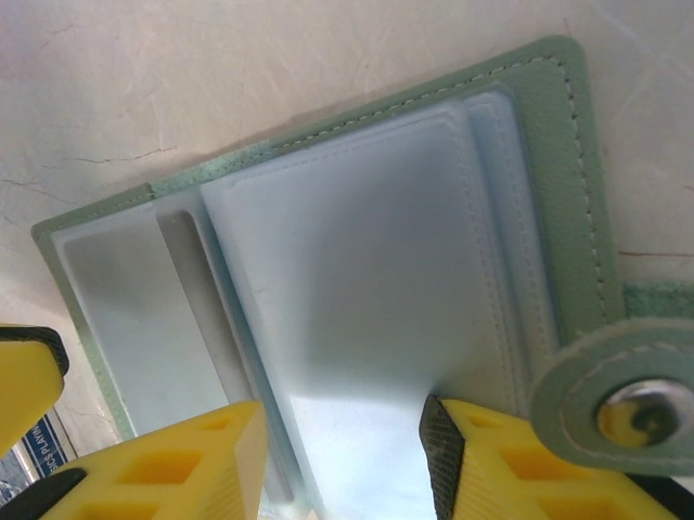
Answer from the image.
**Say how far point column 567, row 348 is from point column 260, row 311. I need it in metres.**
0.07 meters

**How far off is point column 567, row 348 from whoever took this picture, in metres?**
0.07 meters

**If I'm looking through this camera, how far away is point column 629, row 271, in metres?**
0.07 meters

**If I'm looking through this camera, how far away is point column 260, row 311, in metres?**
0.10 meters

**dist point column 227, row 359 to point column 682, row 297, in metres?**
0.10 meters

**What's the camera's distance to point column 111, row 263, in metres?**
0.13 meters

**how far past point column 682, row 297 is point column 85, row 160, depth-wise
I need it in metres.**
0.06 meters

